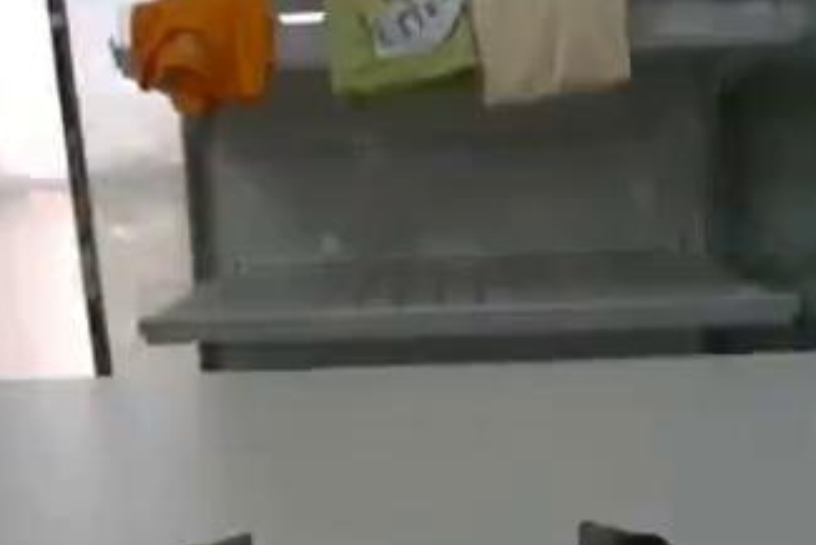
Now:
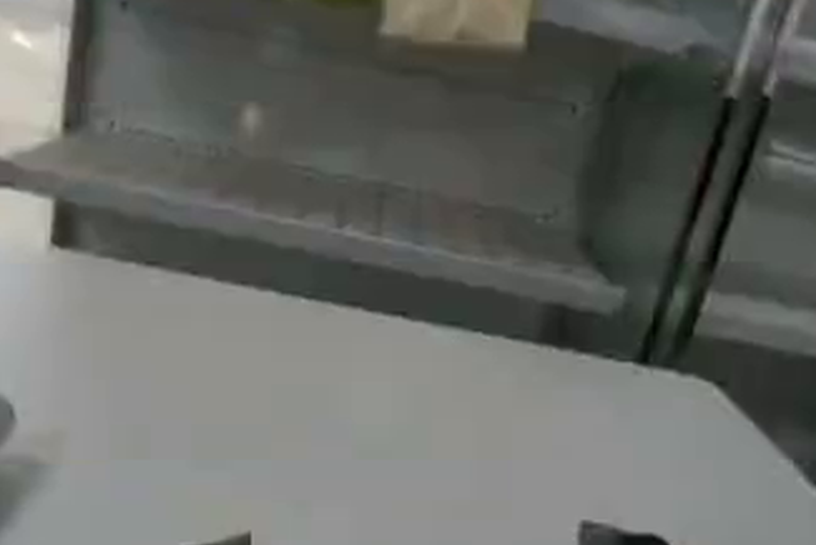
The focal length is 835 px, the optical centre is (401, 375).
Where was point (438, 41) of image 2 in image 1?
[543, 95]
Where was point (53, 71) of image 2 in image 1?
[182, 233]
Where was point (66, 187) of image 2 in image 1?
[210, 329]
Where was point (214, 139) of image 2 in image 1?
[336, 254]
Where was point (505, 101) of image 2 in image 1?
[613, 144]
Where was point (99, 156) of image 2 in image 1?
[233, 296]
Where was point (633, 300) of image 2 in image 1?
[810, 303]
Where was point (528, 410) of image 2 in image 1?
[794, 419]
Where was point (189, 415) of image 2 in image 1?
[447, 496]
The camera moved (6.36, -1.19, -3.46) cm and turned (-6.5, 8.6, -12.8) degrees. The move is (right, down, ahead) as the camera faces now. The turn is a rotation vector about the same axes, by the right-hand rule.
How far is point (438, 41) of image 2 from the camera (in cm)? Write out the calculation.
In image 1: (543, 95)
Lens distortion: small
With the camera's turn undone = (543, 95) rotated by (6.5, -8.6, 12.8) degrees = (491, 19)
Disparity in x = 491 - 438 = 53 px
Pixels from centre = 491 - 401 = 90 px
Depth = (focal length × move right - pixels from centre × move ahead) / disparity = (835 × 6.36 - 90 × (-3.46)) / 53 = (5310.6 - (-311.4)) / 53 = 5622 / 53 = 106.1 cm
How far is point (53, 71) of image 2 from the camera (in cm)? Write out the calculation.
In image 1: (182, 233)
Lens distortion: small
With the camera's turn undone = (182, 233) rotated by (6.5, -8.6, 12.8) degrees = (85, 60)
Disparity in x = 85 - 53 = 32 px
Pixels from centre = 85 - 401 = -316 px
Depth = (focal length × move right - pixels from centre × move ahead) / disparity = (835 × 6.36 - (-316) × (-3.46)) / 32 = (5310.6 - 1093.36) / 32 = 4217.24 / 32 = 131.8 cm
